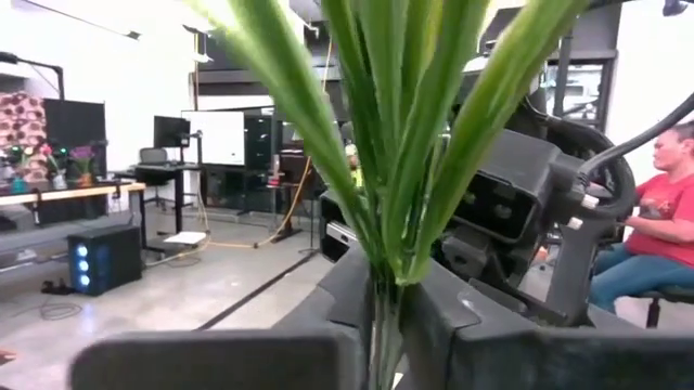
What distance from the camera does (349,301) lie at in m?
0.068

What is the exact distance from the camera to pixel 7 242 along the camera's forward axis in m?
2.432

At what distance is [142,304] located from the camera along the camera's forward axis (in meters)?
2.645

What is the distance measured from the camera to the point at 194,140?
12.165 feet

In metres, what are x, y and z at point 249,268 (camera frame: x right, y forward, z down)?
(-0.996, 3.470, 0.688)

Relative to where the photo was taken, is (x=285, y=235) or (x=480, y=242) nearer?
(x=480, y=242)

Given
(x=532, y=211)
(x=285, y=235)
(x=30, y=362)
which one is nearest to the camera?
(x=532, y=211)

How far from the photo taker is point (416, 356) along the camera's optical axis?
0.077 m

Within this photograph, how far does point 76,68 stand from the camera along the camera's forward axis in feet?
11.891

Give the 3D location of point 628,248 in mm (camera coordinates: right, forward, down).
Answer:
(1465, 1833, 264)

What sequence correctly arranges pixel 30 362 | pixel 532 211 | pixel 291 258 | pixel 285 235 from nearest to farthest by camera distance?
pixel 532 211, pixel 30 362, pixel 291 258, pixel 285 235

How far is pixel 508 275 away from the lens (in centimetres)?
18.3

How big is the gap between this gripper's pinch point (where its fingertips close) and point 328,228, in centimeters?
11.6

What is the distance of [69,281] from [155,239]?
100.9 cm

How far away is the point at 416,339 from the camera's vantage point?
7.6 centimetres

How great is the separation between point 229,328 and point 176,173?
6.809 feet

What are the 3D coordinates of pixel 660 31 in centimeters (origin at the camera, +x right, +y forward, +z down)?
(346.2, 388.7, -186.1)

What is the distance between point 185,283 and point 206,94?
3.031 metres

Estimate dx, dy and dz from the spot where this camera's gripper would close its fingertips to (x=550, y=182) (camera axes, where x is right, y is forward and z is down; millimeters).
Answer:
(81, 51, -26)

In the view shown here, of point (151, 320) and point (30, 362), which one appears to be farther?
point (151, 320)

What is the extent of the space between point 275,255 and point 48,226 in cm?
198.1

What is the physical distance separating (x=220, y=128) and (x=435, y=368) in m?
5.400

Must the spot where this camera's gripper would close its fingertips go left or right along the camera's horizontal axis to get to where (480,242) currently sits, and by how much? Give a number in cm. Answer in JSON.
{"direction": "right", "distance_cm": 5.7}

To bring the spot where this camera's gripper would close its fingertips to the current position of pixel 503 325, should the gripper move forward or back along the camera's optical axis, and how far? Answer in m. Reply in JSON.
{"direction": "back", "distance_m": 0.052}

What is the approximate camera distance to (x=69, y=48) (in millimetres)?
3535

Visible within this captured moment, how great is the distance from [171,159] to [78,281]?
1648 millimetres
